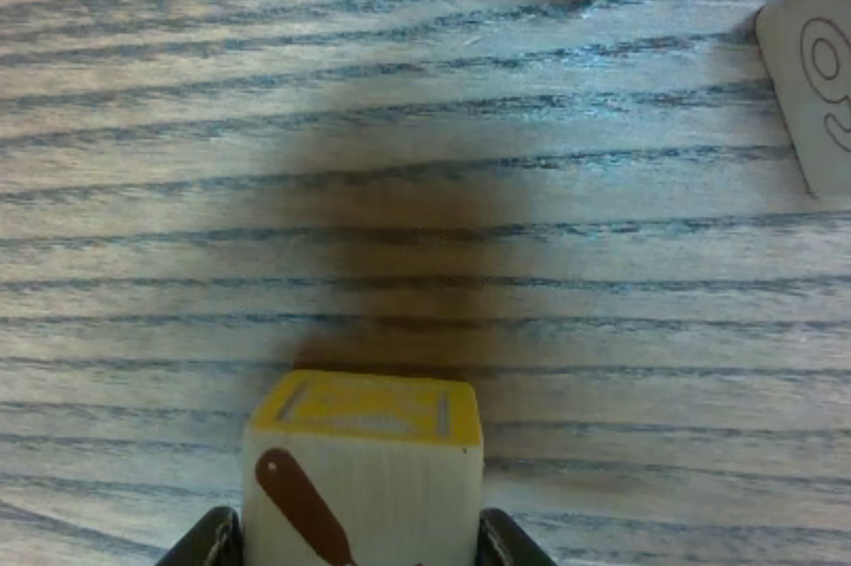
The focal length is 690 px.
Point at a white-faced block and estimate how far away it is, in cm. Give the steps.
Location: (364, 444)
Opposite edges: (243, 511), (476, 529)
Size in pixels = √((476 − 243)² + (529 − 511)²) = 234 px
Actual size ≈ 2.9 cm
Depth = focal length × actual size / size in pixels = 690 × 2.9 / 234 = 8.6 cm
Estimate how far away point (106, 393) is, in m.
0.12
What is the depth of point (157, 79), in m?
0.11
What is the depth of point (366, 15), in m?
0.10
